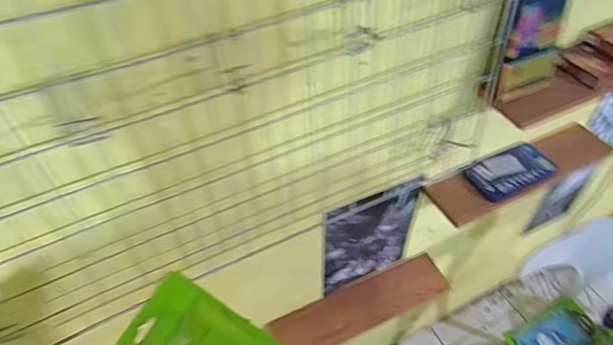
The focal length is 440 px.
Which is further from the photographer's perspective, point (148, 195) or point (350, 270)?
point (350, 270)

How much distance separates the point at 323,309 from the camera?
3.045 ft

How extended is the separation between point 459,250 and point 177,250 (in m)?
0.778

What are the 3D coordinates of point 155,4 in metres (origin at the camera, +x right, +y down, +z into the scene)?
(-0.130, -0.144, 0.381)

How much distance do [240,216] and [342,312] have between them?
424 mm

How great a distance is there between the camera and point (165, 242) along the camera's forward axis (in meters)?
0.587

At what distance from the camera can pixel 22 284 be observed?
51.9 cm

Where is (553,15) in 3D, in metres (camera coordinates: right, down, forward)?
(0.337, -0.214, 0.603)

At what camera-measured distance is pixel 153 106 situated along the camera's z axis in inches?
17.42

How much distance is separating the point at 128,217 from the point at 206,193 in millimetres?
97

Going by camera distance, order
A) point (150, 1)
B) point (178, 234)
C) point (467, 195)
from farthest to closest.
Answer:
point (467, 195), point (178, 234), point (150, 1)

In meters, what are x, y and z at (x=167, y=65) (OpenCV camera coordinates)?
(-0.134, -0.103, 0.425)

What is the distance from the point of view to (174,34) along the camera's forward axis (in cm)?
40.3

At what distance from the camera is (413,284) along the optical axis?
972mm

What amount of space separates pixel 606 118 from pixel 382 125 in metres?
0.682

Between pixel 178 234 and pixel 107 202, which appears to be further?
pixel 178 234

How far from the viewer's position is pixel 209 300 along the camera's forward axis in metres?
0.409

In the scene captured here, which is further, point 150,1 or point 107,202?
point 107,202

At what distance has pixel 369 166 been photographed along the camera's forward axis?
68.7 cm

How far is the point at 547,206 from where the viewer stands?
3.917 ft

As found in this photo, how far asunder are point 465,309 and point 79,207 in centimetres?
134.4

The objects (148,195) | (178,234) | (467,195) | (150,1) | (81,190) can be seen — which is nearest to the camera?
(150,1)

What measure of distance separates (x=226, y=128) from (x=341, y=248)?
0.408 m
